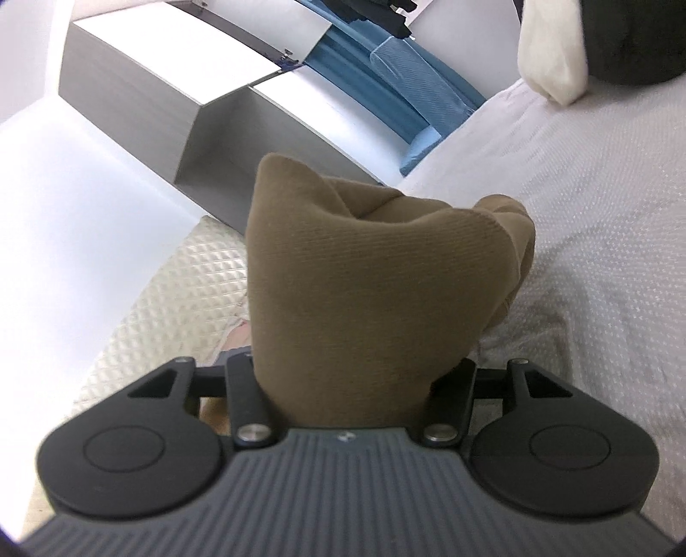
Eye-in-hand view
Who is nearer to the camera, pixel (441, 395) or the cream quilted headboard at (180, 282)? The nearer one is pixel (441, 395).
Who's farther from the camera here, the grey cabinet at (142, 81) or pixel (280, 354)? The grey cabinet at (142, 81) is more distant.
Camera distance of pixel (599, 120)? Estimated at 27.6 centimetres.
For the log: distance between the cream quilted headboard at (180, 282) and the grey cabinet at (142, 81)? 92.0 centimetres
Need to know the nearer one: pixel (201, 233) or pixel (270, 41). Pixel (201, 233), it seems.
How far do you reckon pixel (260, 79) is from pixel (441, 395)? It's about 183.2 centimetres.
